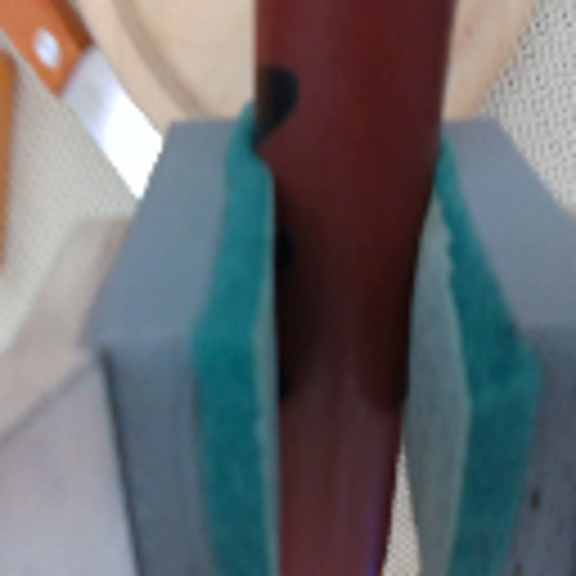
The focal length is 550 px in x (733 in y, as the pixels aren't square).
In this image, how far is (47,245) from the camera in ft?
0.531

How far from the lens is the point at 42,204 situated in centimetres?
15.9

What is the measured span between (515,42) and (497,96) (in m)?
0.020

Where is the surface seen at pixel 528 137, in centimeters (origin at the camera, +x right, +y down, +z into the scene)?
(6.4, -3.1, 14.7)

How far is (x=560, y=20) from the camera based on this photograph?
13.8cm

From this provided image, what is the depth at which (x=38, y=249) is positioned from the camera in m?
0.162

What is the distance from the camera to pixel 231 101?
13.8cm

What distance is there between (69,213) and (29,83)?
0.092 feet

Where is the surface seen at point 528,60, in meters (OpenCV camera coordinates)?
(0.061, -0.044, 0.140)

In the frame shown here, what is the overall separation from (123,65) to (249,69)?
0.103ft

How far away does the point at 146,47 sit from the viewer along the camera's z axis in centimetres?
13.5

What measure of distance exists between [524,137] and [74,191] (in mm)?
124

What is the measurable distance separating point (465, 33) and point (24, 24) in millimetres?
108

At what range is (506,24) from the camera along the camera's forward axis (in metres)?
0.122

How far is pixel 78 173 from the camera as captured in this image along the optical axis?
0.156 meters

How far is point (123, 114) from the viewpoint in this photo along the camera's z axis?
146 mm

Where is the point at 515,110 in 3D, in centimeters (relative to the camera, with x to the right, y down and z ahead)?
(6.0, -3.6, 14.4)
